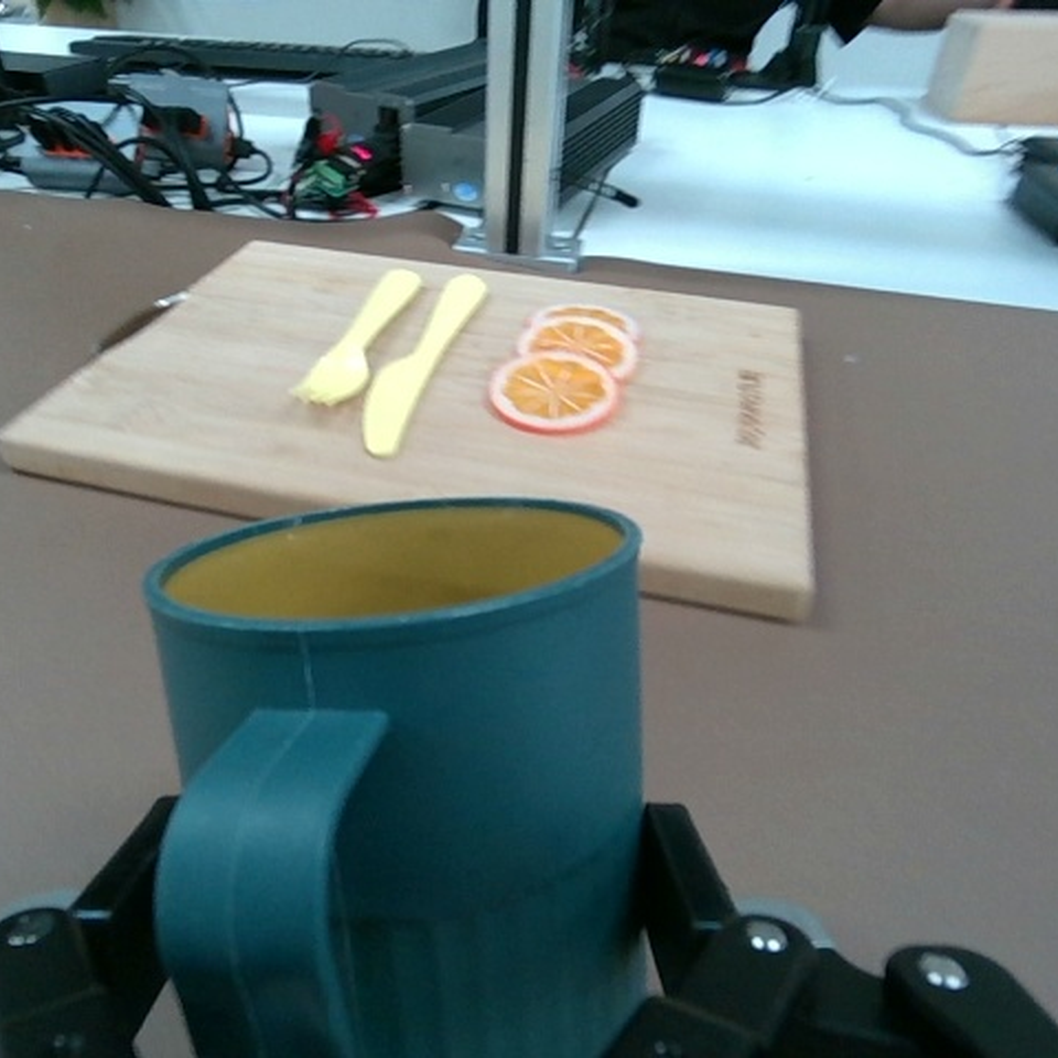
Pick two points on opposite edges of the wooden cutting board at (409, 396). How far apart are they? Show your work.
Real size ≈ 32.7 cm
Endpoints: (118, 344), (805, 467)
Apparent size = √((805 - 118)² + (467 - 344)²) = 698 px
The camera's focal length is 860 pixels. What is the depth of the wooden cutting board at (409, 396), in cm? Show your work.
Distance from the camera = focal length · real size / apparent size = 860 · 32.7 / 698 = 40.3 cm
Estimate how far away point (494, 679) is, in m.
0.109
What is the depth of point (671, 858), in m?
0.133
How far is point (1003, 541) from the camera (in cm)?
34.1
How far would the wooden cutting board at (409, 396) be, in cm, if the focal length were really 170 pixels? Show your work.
Distance from the camera = focal length · real size / apparent size = 170 · 32.7 / 698 = 8.0 cm
